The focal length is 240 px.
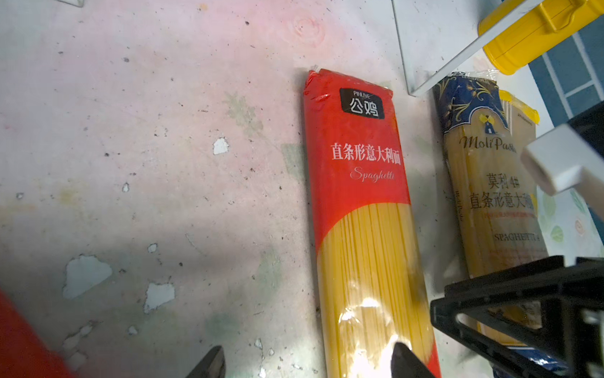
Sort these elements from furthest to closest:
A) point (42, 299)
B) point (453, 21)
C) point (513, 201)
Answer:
1. point (453, 21)
2. point (513, 201)
3. point (42, 299)

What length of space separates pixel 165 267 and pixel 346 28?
26.3 centimetres

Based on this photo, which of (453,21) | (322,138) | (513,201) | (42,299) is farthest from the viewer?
(453,21)

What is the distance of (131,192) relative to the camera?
5.72 inches

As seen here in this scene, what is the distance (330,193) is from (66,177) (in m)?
0.15

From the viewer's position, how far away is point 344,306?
0.14 meters

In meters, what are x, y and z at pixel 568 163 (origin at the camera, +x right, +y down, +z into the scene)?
(0.132, -0.012, 0.119)

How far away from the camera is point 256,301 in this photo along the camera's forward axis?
0.15 metres

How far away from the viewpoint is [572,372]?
3.29 inches

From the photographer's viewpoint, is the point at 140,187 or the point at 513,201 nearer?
the point at 140,187

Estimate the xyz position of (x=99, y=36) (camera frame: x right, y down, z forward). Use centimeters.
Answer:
(-12.8, -8.9, 16.7)

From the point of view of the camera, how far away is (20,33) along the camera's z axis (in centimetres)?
15.0

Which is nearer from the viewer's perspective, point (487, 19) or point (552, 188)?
point (552, 188)

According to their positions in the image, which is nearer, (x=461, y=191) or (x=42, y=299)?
(x=42, y=299)

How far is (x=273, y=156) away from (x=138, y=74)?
0.10 metres

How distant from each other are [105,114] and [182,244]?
0.283 ft

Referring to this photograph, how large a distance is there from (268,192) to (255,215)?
0.062ft

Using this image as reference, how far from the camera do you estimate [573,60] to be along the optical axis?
432 mm

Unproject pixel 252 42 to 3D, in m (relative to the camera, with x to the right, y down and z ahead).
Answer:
(-0.041, -0.110, 0.212)

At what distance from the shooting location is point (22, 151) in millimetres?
133

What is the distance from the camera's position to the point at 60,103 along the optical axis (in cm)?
14.6

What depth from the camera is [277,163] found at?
0.19 metres

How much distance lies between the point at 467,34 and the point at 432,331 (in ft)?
1.29
